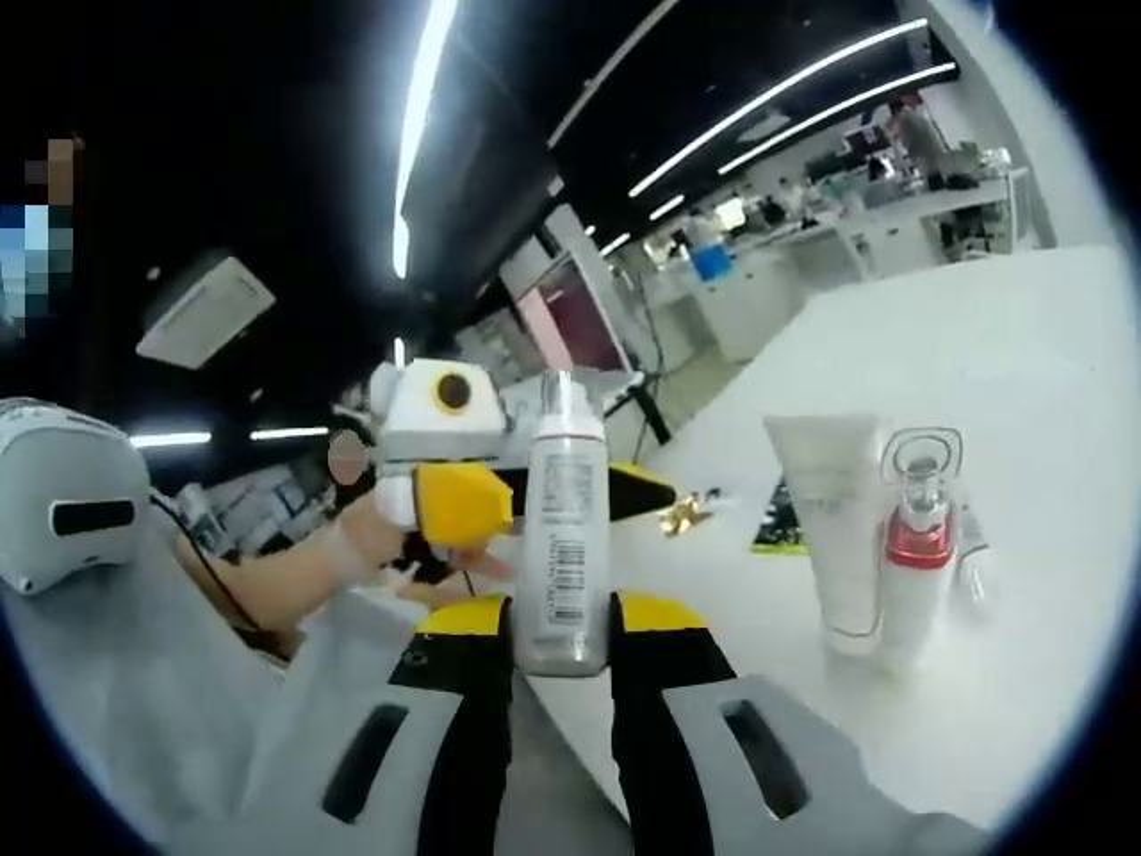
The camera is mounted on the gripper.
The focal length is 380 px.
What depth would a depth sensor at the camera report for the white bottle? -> Roughly 11.1 centimetres
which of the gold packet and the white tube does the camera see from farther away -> The gold packet
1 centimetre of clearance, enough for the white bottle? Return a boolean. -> False
